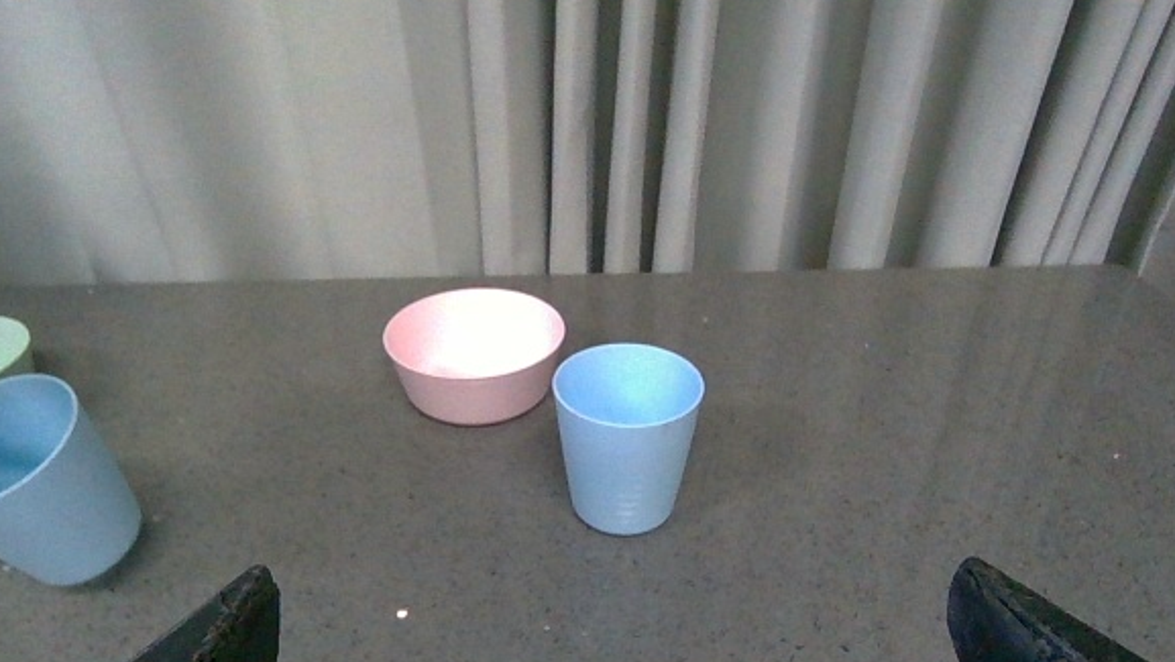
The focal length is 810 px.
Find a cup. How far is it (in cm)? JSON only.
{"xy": [628, 398], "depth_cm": 45.5}
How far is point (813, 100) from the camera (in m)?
0.650
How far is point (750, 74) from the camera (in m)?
0.639
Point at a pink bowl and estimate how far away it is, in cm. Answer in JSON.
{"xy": [473, 351], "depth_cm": 59.6}
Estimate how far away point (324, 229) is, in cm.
71.4
